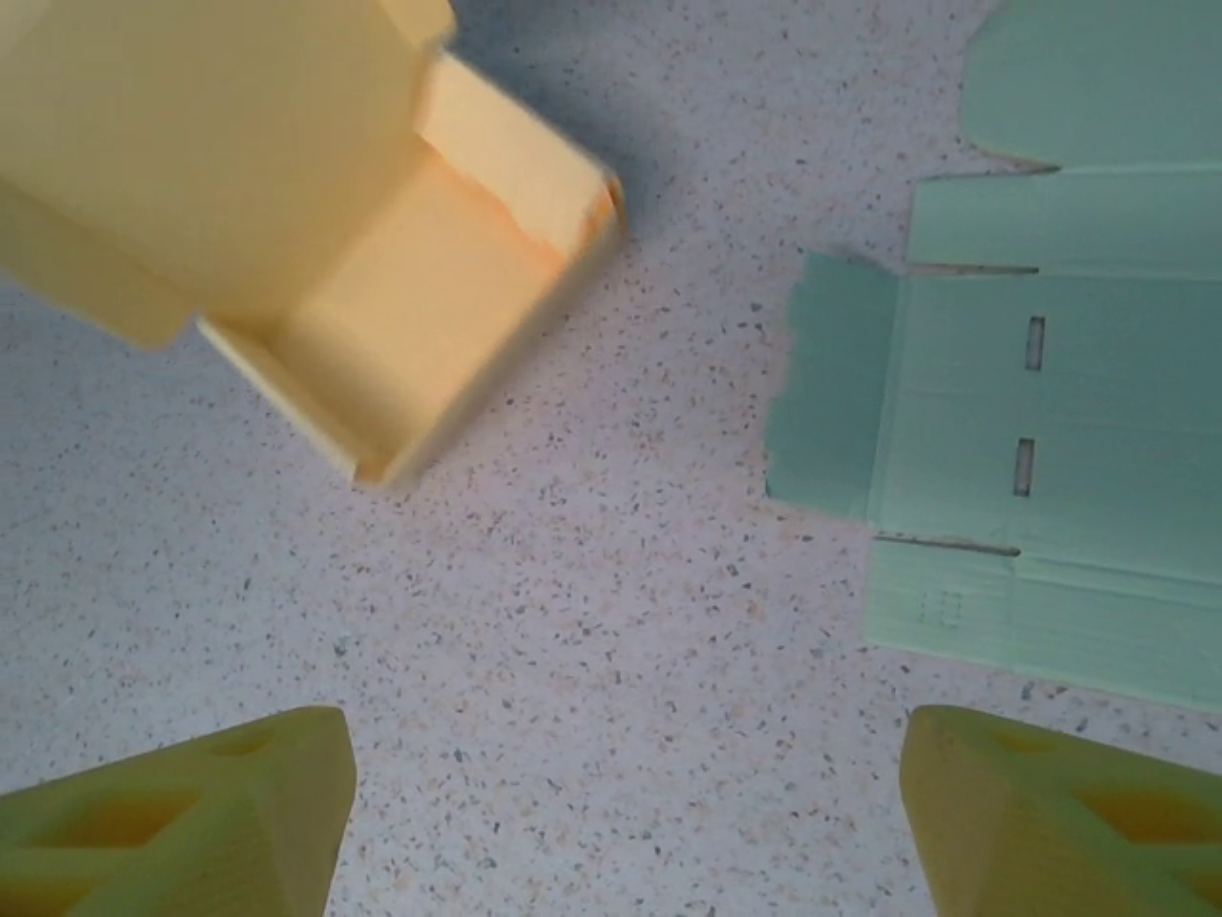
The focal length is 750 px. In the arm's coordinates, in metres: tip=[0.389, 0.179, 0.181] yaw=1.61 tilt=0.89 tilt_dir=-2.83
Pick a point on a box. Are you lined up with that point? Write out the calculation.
Box: at (308, 232)
Spot straight below the gripper: (788, 756)
Gap right in the image ≈ -0.189 m
Gap up in the image ≈ 0.224 m
Image right, in the arm's axes = (cos(yaw), sin(yaw)) = (cos(1.61), sin(1.61)) = (-0.039, 0.999)
Image up, in the arm's axes = (-sin(yaw), cos(yaw)) = (-0.999, -0.039)
Move = gap right × image right + gap up × image up = -0.189 × (-0.039, 0.999) + 0.224 × (-0.999, -0.039) = (-0.216, -0.198) m
Goal = tip + move = (0.389, 0.179) + (-0.216, -0.198) = (0.173, -0.019) m
Length of the move = √((-0.216)² + (-0.198)²) = 0.293 m
Lined up (within 0.02 m)? 0.293 ≥ 0.02, so no
